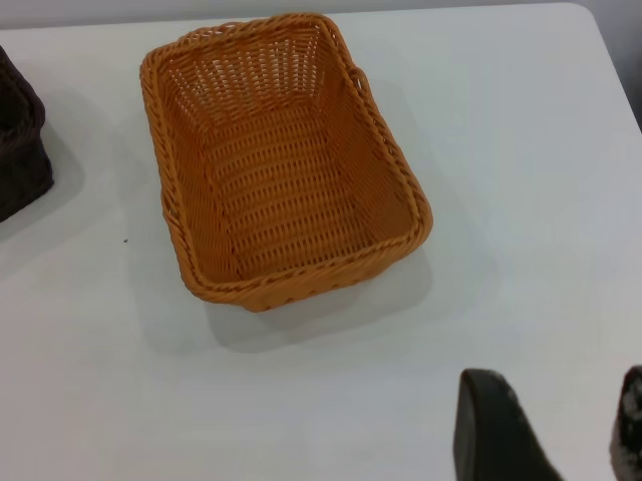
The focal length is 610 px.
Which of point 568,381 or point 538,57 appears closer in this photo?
point 568,381

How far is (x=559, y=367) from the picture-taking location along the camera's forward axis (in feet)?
1.595

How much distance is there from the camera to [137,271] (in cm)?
55.0

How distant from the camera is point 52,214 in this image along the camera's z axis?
588 millimetres

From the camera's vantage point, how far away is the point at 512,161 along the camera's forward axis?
0.601m

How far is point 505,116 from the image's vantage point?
0.634 m

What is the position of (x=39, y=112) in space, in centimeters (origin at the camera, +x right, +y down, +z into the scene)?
(-24.1, -11.6, 53.7)

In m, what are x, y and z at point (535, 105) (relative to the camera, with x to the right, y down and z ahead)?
(0.228, -0.146, 0.640)

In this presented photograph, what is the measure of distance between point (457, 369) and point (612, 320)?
0.449 feet

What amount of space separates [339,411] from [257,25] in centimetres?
36.6

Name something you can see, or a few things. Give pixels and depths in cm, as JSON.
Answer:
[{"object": "brown basket", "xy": [282, 161], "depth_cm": 60.2}]

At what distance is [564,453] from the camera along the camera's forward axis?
1.477ft

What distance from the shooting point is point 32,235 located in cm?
57.6

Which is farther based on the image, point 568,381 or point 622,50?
point 622,50

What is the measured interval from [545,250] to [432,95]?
8.36 inches

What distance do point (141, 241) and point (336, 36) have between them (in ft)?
0.866

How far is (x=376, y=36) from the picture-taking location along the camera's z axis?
0.710 m
